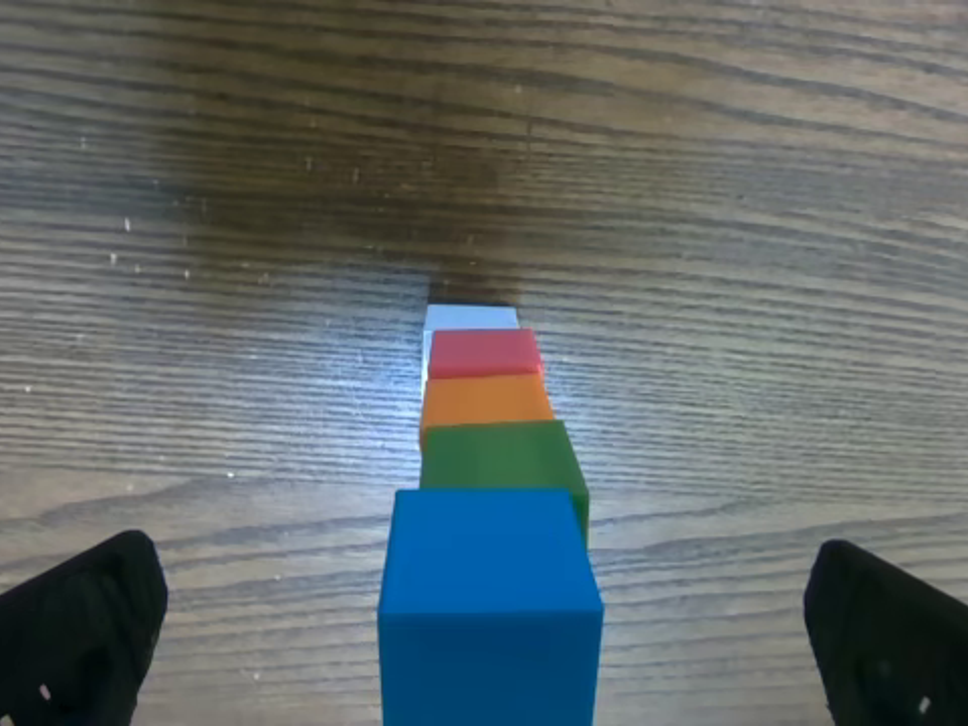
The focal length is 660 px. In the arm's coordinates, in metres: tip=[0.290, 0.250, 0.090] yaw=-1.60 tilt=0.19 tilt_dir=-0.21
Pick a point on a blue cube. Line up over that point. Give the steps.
Blue cube: at (491, 612)
Going straight down, the gripper lands at: (482, 572)
Error right in the image ~ 0.001 m
Error up in the image ~ 0.003 m
Image right, in the arm's axes = (cos(yaw), sin(yaw)) = (cos(-1.60), sin(-1.60)) = (-0.029, -1.000)
Image up, in the arm's axes = (-sin(yaw), cos(yaw)) = (1.000, -0.029)
Move = error right * image right + error up * image up = 0.001 * (-0.029, -1.000) + 0.003 * (1.000, -0.029) = (0.003, -0.001) m
Goal = tip + move = (0.290, 0.250) + (0.003, -0.001) = (0.293, 0.249) m
Length of the move = sqrt(0.003**2 + (-0.001)**2) = 0.003 m
Lined up to begin with (within 0.02 m)? 0.003 < 0.02, so yes
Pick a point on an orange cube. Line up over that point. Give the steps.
Orange cube: at (499, 400)
Going straight down, the gripper lands at: (482, 572)
Error right in the image ~ 0.004 m
Error up in the image ~ 0.013 m
Image right, in the arm's axes = (cos(yaw), sin(yaw)) = (cos(-1.60), sin(-1.60)) = (-0.029, -1.000)
Image up, in the arm's axes = (-sin(yaw), cos(yaw)) = (1.000, -0.029)
Move = error right * image right + error up * image up = 0.004 * (-0.029, -1.000) + 0.013 * (1.000, -0.029) = (0.013, -0.004) m
Goal = tip + move = (0.290, 0.250) + (0.013, -0.004) = (0.303, 0.246) m
Length of the move = sqrt(0.013**2 + (-0.004)**2) = 0.014 m
Lined up to begin with (within 0.02 m)? 0.014 < 0.02, so yes
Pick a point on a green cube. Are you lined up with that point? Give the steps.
Green cube: at (495, 454)
Going straight down, the gripper lands at: (482, 572)
Error right in the image ~ 0.003 m
Error up in the image ~ 0.009 m
Image right, in the arm's axes = (cos(yaw), sin(yaw)) = (cos(-1.60), sin(-1.60)) = (-0.029, -1.000)
Image up, in the arm's axes = (-sin(yaw), cos(yaw)) = (1.000, -0.029)
Move = error right * image right + error up * image up = 0.003 * (-0.029, -1.000) + 0.009 * (1.000, -0.029) = (0.009, -0.003) m
Goal = tip + move = (0.290, 0.250) + (0.009, -0.003) = (0.299, 0.247) m
Length of the move = sqrt(0.009**2 + (-0.003)**2) = 0.009 m
Lined up (within 0.02 m)? 0.009 < 0.02, so yes
